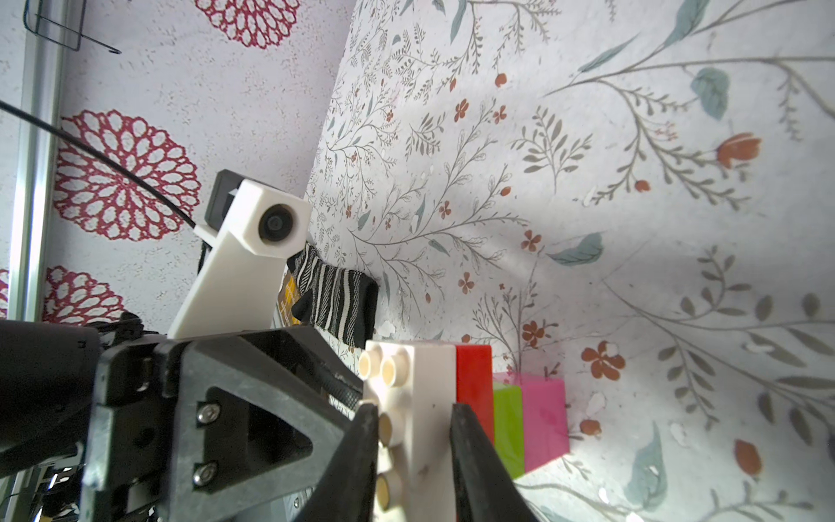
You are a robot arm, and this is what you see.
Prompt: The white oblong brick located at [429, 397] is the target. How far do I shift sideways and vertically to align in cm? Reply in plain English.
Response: The lateral and vertical move bringing the gripper in line with the white oblong brick located at [429, 397] is 0.4 centimeters to the right and 1.2 centimeters up.

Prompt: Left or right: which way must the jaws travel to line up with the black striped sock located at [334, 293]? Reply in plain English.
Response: Relative to the end effector, the black striped sock located at [334, 293] falls on the left.

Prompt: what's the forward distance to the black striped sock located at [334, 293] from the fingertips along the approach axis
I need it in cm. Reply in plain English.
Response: In the gripper's forward direction, the gap from the tips to the black striped sock located at [334, 293] measures 25.3 centimeters.

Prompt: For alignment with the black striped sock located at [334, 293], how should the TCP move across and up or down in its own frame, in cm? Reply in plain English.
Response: The sideways and vertical offset from the gripper's axis to the black striped sock located at [334, 293] is 10.5 centimeters to the left and 12.1 centimeters down.

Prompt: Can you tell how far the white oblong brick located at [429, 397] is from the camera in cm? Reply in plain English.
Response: The white oblong brick located at [429, 397] is at a depth of 8.9 centimeters.

